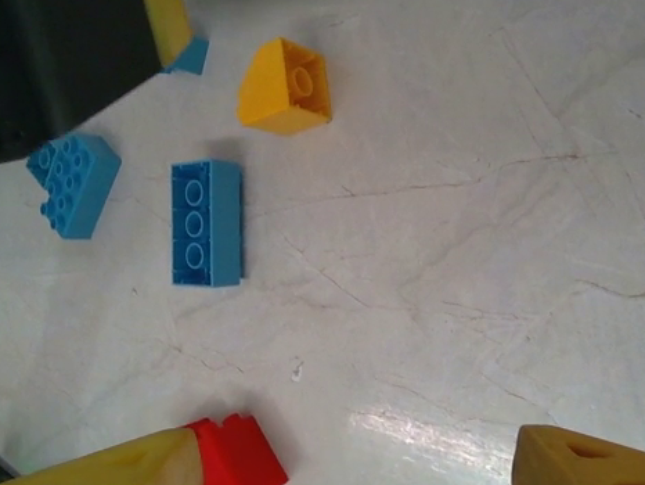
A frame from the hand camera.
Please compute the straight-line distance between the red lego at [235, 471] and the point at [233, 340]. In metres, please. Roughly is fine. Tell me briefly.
Just about 0.07 m.

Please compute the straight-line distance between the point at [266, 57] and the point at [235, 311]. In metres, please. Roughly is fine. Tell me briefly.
Just about 0.13 m.

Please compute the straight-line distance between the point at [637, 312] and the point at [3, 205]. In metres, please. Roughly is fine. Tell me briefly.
Just about 0.46 m.

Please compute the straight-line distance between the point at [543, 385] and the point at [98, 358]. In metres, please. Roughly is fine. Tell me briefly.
Just about 0.29 m.

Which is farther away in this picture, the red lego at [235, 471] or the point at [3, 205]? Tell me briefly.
Probably the point at [3, 205].

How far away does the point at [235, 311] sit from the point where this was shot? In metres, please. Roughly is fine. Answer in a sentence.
The depth is 0.29 m.

